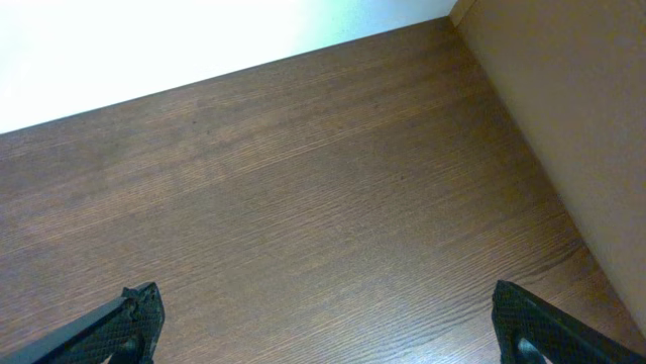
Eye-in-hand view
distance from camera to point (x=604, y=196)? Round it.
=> 42 cm
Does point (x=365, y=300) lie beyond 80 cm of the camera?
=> nope
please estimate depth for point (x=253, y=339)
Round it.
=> 36 cm
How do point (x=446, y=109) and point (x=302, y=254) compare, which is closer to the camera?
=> point (x=302, y=254)
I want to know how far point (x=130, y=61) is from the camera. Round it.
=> 38 cm
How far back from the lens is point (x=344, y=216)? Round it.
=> 42 cm
